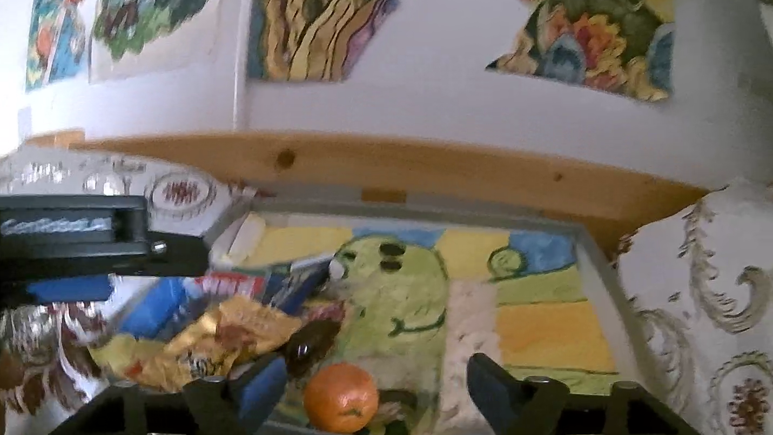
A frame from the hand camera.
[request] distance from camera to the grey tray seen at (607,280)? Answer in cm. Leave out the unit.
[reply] 30.0
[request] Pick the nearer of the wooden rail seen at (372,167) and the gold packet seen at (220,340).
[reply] gold packet
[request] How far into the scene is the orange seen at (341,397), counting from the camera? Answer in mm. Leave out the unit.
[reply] 185
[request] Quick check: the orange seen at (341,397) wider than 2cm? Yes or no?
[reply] yes
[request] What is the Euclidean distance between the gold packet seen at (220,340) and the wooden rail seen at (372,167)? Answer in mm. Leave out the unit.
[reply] 240
